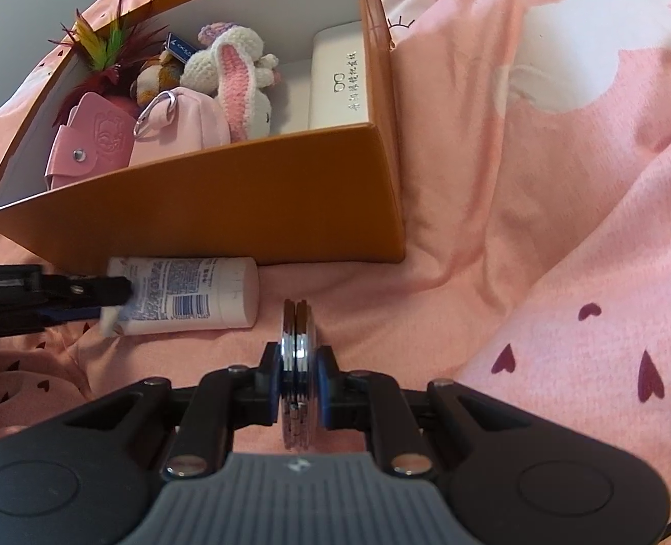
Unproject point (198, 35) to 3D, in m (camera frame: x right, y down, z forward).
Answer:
(-0.115, -0.208, 0.272)

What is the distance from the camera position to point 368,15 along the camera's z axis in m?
0.165

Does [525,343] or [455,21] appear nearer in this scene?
[525,343]

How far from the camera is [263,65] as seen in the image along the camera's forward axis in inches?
10.80

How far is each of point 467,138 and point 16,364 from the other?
37.6 cm

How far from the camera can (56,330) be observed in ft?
0.907

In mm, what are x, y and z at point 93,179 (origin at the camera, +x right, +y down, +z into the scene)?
(-121, -46, 160)

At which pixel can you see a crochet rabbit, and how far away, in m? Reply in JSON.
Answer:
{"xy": [230, 69], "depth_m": 0.248}

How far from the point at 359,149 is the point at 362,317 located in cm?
9.6

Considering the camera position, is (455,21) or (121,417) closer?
(121,417)

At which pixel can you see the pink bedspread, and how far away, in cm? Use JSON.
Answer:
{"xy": [537, 206], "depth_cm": 17.9}

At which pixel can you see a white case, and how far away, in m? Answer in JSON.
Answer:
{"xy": [340, 74], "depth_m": 0.265}

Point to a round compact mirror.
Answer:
[298, 344]

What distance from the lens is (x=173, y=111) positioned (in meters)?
0.237

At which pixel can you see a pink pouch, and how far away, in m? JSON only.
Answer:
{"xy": [184, 130], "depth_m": 0.233}

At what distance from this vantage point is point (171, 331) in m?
0.236

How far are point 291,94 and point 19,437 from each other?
324 millimetres

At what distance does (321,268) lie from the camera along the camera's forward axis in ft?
0.749

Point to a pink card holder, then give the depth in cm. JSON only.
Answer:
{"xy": [85, 150], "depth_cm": 21.9}

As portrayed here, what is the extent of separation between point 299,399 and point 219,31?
30.1cm

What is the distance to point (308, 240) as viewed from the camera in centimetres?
21.1

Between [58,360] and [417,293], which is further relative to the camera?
[58,360]

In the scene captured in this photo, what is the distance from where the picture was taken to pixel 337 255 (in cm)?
22.4
